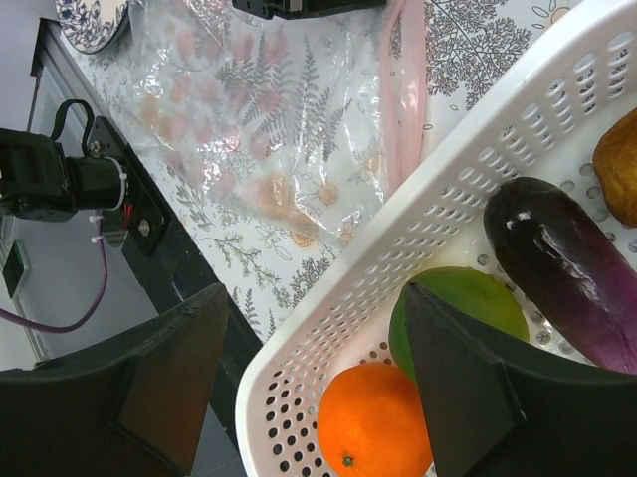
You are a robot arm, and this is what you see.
Q: If the goal is to move the gripper away from the orange located at x=370, y=422, is the correct sideways direction left or right?
Options: left | right
A: left
Q: In the photo, does the basket located at x=538, y=124 lie right or left of the orange located at x=370, y=422?
Options: right | left
A: right
Q: Direction in the image for moving the orange located at x=370, y=422 to the basket located at x=538, y=124? Answer up or down.
Options: up | down
A: up
